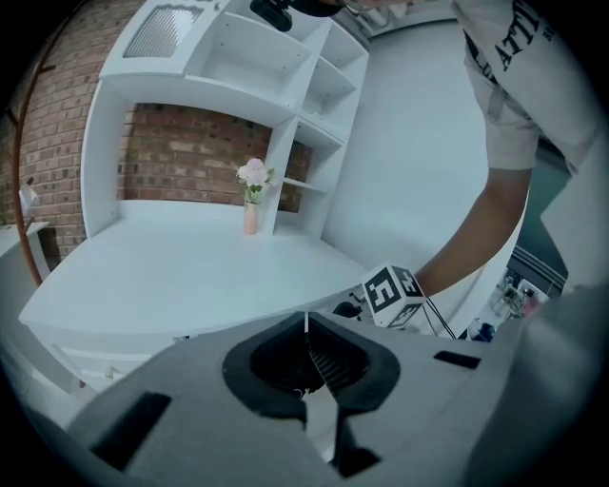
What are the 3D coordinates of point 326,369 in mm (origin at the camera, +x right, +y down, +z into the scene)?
(15, 84, 77)

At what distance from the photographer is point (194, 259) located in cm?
33.6

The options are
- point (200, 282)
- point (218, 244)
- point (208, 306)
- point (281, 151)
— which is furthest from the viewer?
point (281, 151)

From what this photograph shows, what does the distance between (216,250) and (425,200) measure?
938 millimetres

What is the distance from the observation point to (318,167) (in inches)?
29.16

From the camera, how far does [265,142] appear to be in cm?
67.6

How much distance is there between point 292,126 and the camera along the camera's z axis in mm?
451

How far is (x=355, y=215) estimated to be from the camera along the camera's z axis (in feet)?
3.103

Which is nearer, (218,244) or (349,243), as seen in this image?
(218,244)

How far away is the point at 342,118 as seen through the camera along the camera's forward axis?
576mm

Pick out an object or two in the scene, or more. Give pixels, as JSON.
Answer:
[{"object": "white shelving", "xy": [295, 86]}]

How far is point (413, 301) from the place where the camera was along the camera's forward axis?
15.3 centimetres

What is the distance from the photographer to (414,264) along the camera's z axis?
2.100 ft

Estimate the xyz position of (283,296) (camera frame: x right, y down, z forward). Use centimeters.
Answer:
(-4.7, 12.1, 31.5)

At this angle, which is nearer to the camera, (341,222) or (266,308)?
(266,308)

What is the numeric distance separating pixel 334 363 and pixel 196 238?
541mm

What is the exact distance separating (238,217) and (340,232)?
0.709 metres

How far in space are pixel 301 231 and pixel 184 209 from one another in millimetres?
601
